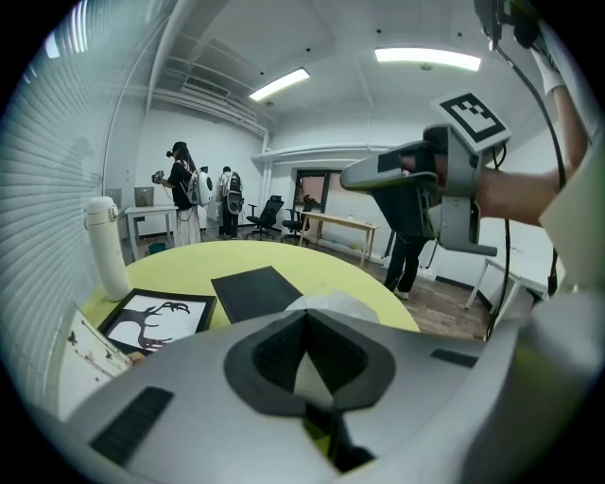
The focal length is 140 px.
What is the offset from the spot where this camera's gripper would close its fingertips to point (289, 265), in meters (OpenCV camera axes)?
(-0.056, 0.030, 0.369)

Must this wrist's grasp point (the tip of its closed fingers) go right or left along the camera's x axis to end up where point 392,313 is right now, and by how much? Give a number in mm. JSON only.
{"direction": "right", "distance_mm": 206}

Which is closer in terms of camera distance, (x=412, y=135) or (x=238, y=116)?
(x=412, y=135)

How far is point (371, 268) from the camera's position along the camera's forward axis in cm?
233.9

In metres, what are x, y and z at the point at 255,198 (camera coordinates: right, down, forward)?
(-1.396, -1.255, 3.915)

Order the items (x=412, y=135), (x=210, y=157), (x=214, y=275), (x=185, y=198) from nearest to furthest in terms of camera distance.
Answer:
(x=214, y=275) → (x=185, y=198) → (x=412, y=135) → (x=210, y=157)

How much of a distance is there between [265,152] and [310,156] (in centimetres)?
127.8

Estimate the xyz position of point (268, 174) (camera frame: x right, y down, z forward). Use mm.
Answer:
(-953, -1833, 3622)

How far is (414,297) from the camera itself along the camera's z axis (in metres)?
1.597

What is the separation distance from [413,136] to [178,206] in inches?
146.35

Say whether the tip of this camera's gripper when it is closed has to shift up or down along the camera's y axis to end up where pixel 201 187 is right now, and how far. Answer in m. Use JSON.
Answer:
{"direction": "up", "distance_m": 0.654}

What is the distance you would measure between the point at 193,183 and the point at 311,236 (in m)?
2.669

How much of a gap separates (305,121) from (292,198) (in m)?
1.986

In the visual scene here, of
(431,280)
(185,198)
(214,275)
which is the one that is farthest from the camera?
(431,280)

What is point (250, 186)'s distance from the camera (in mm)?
3695

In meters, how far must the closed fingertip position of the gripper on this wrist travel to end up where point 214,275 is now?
0.359

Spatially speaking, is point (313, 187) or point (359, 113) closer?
point (359, 113)

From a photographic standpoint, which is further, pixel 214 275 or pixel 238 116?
pixel 238 116

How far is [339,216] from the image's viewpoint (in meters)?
3.267

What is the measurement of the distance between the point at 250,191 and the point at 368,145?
10.222ft

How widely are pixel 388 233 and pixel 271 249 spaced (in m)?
2.832

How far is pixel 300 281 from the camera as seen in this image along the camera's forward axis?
0.392m

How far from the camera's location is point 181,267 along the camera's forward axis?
35.0 centimetres

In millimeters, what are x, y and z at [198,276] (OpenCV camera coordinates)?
(-290, 99, 335)

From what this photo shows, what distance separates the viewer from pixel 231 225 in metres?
2.832

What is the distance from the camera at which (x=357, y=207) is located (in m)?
3.008

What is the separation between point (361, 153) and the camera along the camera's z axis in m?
2.256
